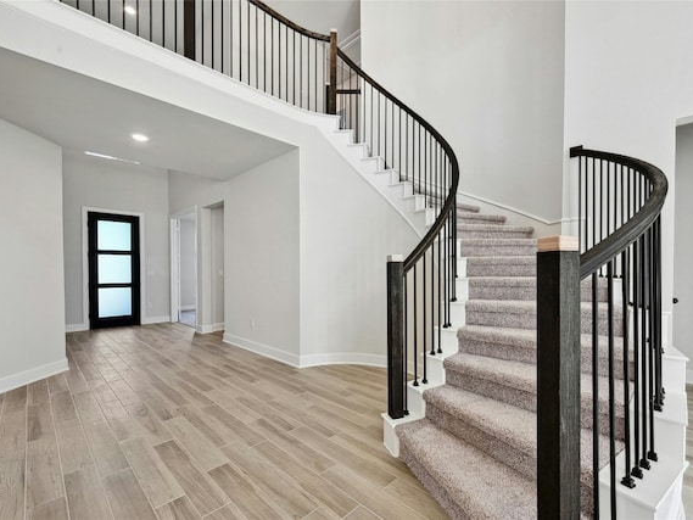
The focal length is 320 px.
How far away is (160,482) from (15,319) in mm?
2714

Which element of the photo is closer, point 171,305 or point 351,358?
point 351,358

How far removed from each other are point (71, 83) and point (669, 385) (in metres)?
4.26

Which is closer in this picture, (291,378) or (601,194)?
(601,194)

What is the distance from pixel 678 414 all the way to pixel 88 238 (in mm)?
7741

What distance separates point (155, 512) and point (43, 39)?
116 inches

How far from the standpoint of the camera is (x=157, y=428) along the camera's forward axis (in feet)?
7.37

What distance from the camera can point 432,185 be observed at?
424 cm

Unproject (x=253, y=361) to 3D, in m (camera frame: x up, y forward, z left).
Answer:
(-1.24, 3.88, 1.13)

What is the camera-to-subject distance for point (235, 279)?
15.6 feet

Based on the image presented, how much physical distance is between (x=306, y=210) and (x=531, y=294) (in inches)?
95.5

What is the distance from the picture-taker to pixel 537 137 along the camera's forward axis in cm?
360

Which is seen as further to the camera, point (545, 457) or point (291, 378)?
point (291, 378)

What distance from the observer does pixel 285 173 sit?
152 inches

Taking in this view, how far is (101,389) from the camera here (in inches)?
116

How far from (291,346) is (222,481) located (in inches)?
80.2

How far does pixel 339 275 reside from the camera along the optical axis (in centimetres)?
375

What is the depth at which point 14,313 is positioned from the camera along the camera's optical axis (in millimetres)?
3085

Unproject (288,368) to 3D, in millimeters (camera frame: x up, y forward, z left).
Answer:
(-1227, 3586, 662)

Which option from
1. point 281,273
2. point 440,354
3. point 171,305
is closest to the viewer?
point 440,354

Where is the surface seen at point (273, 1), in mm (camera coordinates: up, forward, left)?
(4356, 5328, 1231)

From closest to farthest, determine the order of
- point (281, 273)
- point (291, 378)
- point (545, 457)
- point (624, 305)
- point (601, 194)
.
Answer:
1. point (545, 457)
2. point (624, 305)
3. point (601, 194)
4. point (291, 378)
5. point (281, 273)

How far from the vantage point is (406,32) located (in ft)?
15.3
